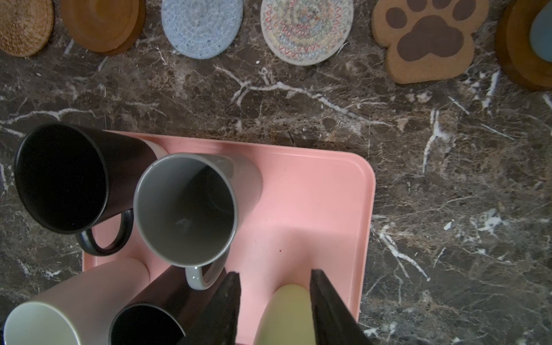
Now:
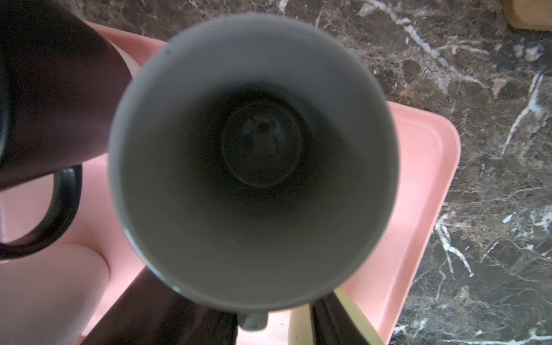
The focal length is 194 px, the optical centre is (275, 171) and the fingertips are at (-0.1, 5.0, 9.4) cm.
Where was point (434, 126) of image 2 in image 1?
[353, 159]
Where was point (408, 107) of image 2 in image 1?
[324, 150]
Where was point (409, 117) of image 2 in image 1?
[331, 156]
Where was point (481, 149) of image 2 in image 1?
[403, 170]
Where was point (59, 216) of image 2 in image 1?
[123, 236]
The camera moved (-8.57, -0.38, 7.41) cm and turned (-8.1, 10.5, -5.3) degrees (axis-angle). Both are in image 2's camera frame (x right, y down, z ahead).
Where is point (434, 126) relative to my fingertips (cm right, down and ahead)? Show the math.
Match in image 1: (353, 159)
Lens distortion: small
Corrected for the turn = (353, 159) rotated by (8.1, -10.5, 5.3) degrees = (317, 138)
Disparity in x = 317 − 434 = -117 px
Pixels from centre = 317 − 275 = 42 px
Depth = (focal length × move right − pixels from centre × move ahead) ÷ disparity = (194 × (-8.57) − 42 × 7.41) ÷ (-117) = (-1662.58 − 311.22) ÷ (-117) = -1973.8 ÷ (-117) = 16.9 cm
Right of the camera ≈ 13.9 cm
Down from the camera ≈ -3.6 cm
Offset = (right, down, depth) − fingertips = (13.9, -3.6, 16.9) − (-0.1, 5.0, 9.4) = (14.0, -8.6, 7.5) cm
Is that point where the fingertips would close? no
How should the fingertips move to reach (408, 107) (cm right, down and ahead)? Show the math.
Match in image 1: (324, 150)
Lens distortion: small
Corrected for the turn = (324, 150) rotated by (8.1, -10.5, 5.3) degrees = (291, 126)
Disparity in x = 291 − 408 = -117 px
Pixels from centre = 291 − 275 = 16 px
Depth = (focal length × move right − pixels from centre × move ahead) ÷ disparity = (194 × (-8.57) − 16 × 7.41) ÷ (-117) = (-1662.58 − 118.56) ÷ (-117) = -1781.14 ÷ (-117) = 15.2 cm
Right of the camera ≈ 10.4 cm
Down from the camera ≈ -4.7 cm
Offset = (right, down, depth) − fingertips = (10.4, -4.7, 15.2) − (-0.1, 5.0, 9.4) = (10.5, -9.7, 5.8) cm
Is that point where the fingertips would close? no
